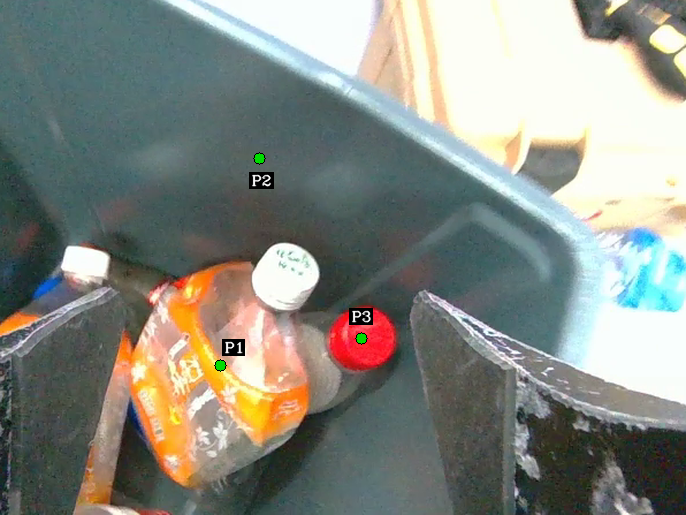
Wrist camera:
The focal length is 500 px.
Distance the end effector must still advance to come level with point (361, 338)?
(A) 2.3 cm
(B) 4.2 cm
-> B
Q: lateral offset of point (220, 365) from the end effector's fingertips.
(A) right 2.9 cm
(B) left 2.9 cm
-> B
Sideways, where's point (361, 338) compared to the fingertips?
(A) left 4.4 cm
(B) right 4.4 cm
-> B
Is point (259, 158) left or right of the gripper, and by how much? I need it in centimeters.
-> left 0.7 cm
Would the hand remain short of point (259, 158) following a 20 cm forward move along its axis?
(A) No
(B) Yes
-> A
